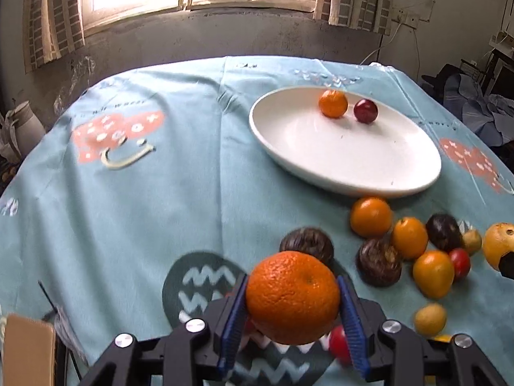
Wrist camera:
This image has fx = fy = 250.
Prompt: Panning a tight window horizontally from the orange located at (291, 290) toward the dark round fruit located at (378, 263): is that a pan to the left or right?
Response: Right.

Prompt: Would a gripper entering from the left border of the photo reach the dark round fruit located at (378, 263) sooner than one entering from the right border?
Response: No.

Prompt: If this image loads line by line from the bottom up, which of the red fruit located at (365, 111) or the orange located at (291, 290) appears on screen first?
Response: The orange.

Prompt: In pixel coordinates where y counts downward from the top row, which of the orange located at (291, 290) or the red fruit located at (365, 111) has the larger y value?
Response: The orange.

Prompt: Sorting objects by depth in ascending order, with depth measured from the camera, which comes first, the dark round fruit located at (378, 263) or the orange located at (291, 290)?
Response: The orange.

